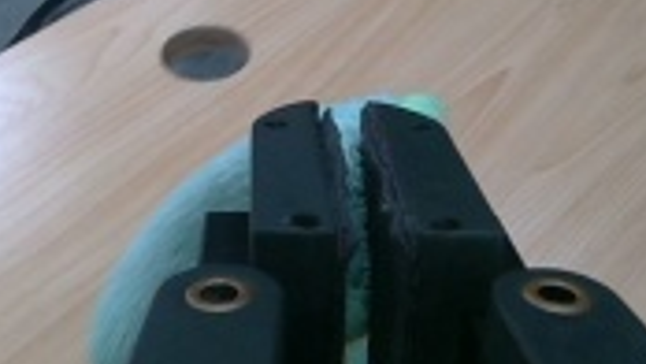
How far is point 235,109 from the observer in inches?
16.36

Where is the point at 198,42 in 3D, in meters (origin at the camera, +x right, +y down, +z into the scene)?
(-0.071, -0.078, 0.453)

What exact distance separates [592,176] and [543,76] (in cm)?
7.5

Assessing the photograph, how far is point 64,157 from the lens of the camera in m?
0.39

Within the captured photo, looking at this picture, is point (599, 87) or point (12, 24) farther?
point (12, 24)

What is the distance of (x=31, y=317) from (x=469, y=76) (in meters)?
0.25

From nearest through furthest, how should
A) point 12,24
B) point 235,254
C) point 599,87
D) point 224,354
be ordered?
1. point 224,354
2. point 235,254
3. point 599,87
4. point 12,24

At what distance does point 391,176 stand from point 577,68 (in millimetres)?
376

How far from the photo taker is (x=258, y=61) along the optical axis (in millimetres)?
443

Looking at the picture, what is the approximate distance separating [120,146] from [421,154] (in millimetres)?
315

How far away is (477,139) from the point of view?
404mm

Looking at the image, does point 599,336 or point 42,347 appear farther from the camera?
point 42,347

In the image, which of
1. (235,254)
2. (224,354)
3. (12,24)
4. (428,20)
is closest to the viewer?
(224,354)

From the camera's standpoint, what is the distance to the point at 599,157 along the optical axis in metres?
0.40

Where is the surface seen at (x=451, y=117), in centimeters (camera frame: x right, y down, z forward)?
(6.5, -3.3, 41.5)

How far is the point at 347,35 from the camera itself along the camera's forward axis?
460 mm

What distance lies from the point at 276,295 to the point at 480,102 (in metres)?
0.36

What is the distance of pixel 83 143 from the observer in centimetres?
39.6

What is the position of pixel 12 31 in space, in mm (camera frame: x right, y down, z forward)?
(-594, -288, 1517)

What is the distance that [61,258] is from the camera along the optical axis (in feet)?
1.14

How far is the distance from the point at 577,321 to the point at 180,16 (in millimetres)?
425

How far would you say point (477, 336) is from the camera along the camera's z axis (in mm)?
84
